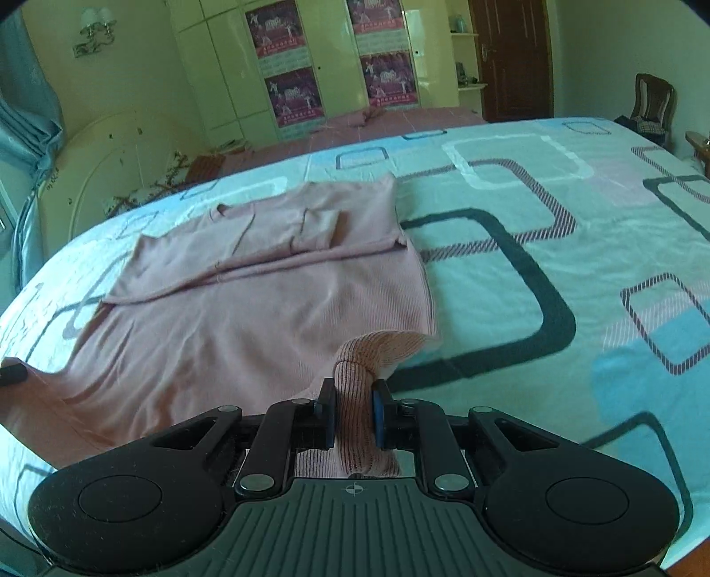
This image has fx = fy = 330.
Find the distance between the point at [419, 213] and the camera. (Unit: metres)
about 0.436 m
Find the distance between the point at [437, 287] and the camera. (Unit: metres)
about 0.317 m
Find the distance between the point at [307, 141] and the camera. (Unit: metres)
about 1.839 m
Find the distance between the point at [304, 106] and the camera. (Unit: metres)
about 2.272 m
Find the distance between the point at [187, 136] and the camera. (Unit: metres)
about 2.008 m
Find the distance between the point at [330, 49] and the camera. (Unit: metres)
about 1.950 m
